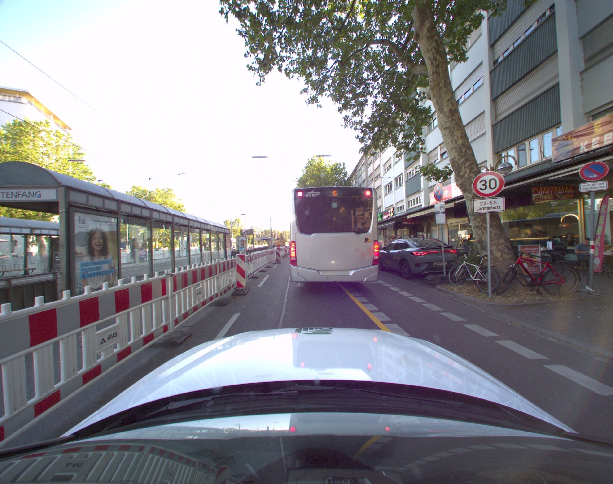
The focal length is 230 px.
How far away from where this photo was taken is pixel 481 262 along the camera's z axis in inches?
230

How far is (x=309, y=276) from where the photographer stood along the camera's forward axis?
6.36 metres

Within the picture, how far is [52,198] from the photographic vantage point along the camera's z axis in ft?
14.9

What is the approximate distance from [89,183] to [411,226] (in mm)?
22676

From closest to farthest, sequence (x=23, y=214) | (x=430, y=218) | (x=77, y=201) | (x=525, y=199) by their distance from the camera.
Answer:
(x=77, y=201) → (x=525, y=199) → (x=430, y=218) → (x=23, y=214)

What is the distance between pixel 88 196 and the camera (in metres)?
5.06

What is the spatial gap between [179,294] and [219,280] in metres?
2.03

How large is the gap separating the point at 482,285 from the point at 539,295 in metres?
1.08

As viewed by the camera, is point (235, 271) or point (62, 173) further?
point (235, 271)

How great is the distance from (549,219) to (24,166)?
24.6 m

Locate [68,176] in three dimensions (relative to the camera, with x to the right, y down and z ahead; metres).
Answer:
(-5.21, -1.36, 4.93)

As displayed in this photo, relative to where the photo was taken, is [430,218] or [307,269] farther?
[430,218]

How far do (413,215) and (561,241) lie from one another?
8207mm

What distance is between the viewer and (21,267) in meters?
12.7

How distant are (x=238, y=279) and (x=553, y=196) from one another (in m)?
11.6

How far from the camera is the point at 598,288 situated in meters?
5.67

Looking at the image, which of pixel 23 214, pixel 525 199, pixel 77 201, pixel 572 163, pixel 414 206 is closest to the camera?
pixel 77 201

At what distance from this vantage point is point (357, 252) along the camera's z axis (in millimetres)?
6379

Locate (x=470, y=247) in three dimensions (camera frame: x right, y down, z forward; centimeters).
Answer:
(461, 18, 663)

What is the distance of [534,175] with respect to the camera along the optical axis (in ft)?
27.1

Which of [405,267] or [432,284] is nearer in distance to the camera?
[432,284]

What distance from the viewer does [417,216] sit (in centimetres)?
1954

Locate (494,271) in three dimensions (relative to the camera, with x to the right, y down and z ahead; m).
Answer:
(4.52, 0.75, 5.65)
